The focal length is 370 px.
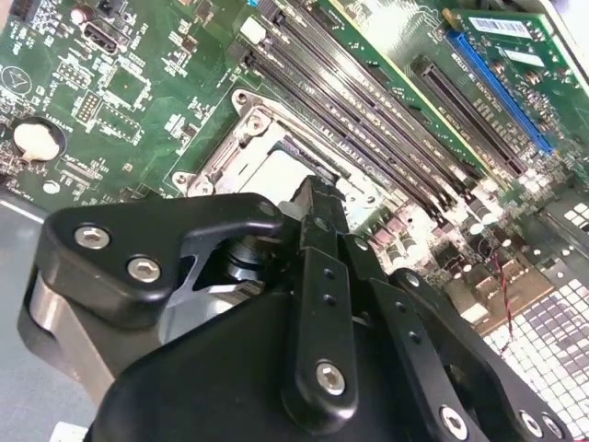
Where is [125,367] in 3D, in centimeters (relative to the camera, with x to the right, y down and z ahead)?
(-2.8, 2.5, 6.1)

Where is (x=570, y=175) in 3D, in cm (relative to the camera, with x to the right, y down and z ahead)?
(16.9, -2.7, 22.0)

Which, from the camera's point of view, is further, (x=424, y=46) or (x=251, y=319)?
(x=424, y=46)

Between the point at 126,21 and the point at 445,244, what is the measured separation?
0.218 metres

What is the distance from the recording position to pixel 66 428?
0.466 ft

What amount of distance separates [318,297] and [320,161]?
4.97 inches

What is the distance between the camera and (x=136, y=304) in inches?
2.55

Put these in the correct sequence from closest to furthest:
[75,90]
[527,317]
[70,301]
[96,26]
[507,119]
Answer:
[70,301] < [96,26] < [75,90] < [507,119] < [527,317]

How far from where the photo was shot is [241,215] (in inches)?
4.00

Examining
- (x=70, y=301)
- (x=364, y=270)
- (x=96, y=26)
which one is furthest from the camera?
(x=96, y=26)

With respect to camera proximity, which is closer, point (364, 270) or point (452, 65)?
point (364, 270)

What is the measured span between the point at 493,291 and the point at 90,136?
263 millimetres

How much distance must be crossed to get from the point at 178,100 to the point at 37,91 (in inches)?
2.55

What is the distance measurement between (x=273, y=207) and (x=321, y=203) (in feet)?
0.091

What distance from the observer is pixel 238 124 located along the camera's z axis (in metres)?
0.181

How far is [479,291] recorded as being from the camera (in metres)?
0.246

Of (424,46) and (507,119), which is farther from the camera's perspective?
(507,119)

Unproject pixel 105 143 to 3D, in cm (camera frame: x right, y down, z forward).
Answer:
(-9.6, -3.9, 18.6)

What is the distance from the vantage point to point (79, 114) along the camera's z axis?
0.177 m

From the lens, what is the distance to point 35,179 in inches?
7.60

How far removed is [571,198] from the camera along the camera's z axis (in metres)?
0.221

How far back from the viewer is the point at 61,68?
165mm

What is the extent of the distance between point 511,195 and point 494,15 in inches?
5.24
